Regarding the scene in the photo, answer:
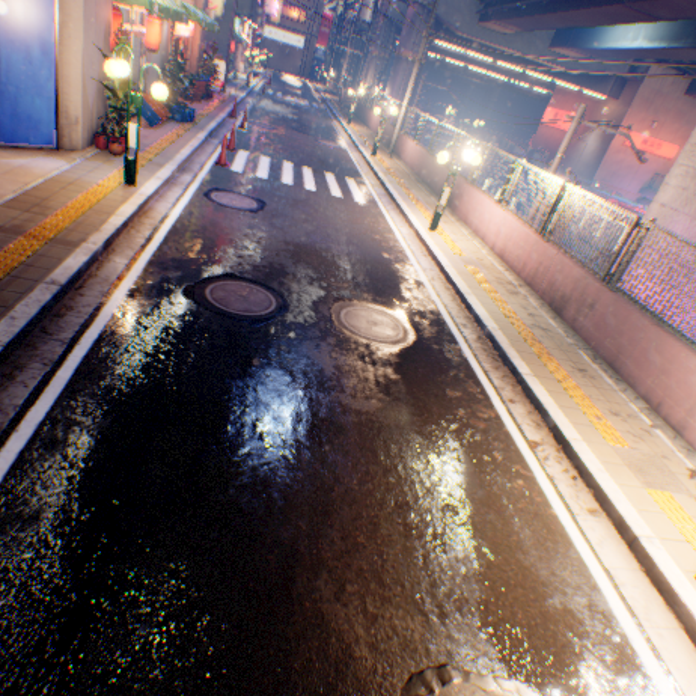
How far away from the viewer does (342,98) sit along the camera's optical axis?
4918cm

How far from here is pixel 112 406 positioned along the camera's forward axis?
15.0 ft

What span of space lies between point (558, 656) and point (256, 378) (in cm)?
377

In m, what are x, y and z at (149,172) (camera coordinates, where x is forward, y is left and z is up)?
(10.52, 4.42, 3.91)

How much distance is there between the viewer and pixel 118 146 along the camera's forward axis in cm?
1075

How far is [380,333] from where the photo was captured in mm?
7426

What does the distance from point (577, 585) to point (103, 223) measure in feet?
25.8

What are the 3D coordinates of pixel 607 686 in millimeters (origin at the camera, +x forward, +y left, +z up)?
(3630, -1892, -2466)

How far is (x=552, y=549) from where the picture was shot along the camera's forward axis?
463 cm

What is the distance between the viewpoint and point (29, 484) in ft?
11.9

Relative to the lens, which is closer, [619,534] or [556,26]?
[619,534]

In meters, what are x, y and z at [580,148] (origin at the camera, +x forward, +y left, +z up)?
(40.50, -19.42, 16.75)

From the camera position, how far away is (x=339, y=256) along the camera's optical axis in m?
9.87

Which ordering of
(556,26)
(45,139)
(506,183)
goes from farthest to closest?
(556,26) → (506,183) → (45,139)

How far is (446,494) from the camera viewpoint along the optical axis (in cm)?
484

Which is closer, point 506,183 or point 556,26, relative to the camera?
point 506,183

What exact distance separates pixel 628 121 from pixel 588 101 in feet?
18.6

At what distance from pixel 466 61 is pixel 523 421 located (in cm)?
5083

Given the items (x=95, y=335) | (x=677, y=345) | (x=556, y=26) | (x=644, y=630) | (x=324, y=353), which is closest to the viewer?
(x=644, y=630)

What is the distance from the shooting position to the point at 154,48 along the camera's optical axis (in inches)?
567

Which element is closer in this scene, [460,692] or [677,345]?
[460,692]

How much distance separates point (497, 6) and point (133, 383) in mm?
34530

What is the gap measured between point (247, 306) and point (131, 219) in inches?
122
